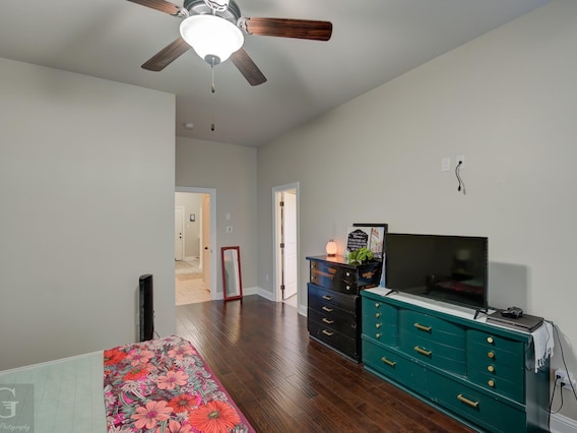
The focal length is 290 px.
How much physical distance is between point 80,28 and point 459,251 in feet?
11.5

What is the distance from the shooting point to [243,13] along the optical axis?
2.20 metres

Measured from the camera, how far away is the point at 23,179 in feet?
9.57

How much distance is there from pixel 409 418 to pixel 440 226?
5.32ft

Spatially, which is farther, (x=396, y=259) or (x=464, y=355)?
(x=396, y=259)

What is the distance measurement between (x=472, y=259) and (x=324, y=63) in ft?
7.21

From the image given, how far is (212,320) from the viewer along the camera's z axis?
445 centimetres

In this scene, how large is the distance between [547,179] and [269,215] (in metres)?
4.32

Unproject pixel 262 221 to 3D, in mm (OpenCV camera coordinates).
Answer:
(-515, 94, 5965)

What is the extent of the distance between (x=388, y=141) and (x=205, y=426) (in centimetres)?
303

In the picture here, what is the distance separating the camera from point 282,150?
207 inches

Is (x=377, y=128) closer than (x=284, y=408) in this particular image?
No

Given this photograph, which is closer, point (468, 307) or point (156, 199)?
point (468, 307)

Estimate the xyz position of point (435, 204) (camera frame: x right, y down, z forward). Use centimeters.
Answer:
(142, -11, 274)

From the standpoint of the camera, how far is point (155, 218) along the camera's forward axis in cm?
347

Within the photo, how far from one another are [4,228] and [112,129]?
1.36m

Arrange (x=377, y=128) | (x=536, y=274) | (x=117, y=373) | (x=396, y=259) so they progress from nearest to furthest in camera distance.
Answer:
(x=117, y=373) < (x=536, y=274) < (x=396, y=259) < (x=377, y=128)

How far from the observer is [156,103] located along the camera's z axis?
3.52 metres

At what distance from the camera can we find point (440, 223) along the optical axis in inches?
106

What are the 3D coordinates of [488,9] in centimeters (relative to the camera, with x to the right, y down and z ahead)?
(147, -152, 206)

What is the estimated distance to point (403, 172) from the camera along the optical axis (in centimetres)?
305

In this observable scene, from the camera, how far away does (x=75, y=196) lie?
10.2 feet

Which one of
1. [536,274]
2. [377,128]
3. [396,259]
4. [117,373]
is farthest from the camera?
[377,128]
